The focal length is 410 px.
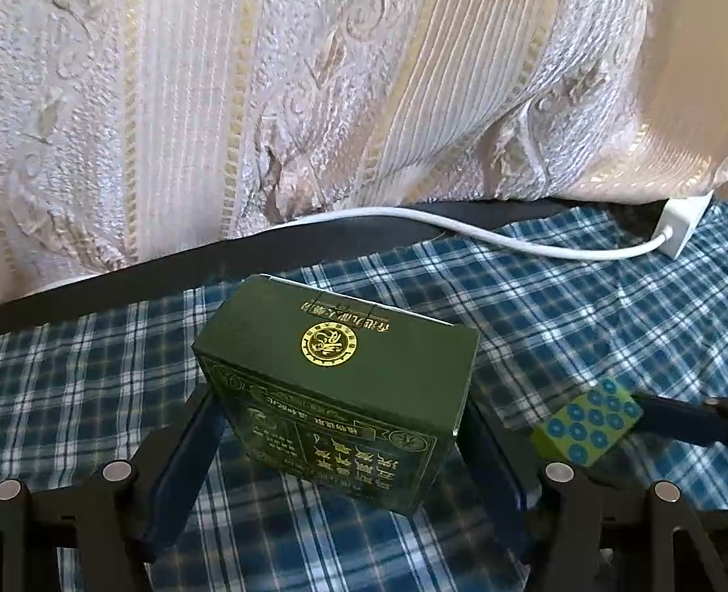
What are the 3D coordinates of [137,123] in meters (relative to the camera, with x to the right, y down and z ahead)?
(-0.129, -0.099, 0.190)

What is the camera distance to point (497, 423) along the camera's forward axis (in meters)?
0.095

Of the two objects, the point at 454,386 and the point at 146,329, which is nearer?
the point at 454,386

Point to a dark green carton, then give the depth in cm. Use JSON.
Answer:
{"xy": [336, 396], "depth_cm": 9.0}

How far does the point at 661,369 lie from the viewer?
192 millimetres

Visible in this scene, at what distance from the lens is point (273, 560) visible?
0.418 feet

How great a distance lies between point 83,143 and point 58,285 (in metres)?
0.121

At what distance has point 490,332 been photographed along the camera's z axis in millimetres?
217

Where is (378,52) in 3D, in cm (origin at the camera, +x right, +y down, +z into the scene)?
(1.0, -14.0, 20.4)

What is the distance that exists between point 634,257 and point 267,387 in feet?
0.993

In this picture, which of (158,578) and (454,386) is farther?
(158,578)

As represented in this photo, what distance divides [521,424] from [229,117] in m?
0.222

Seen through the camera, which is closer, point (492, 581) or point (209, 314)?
point (492, 581)

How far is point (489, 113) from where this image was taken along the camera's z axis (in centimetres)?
22.0

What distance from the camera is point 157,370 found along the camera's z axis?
0.631ft

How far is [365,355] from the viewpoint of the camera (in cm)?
9.8

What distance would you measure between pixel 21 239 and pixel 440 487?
290 millimetres

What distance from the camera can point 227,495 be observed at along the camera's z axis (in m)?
0.147

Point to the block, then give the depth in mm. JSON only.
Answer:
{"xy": [586, 416], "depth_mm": 155}
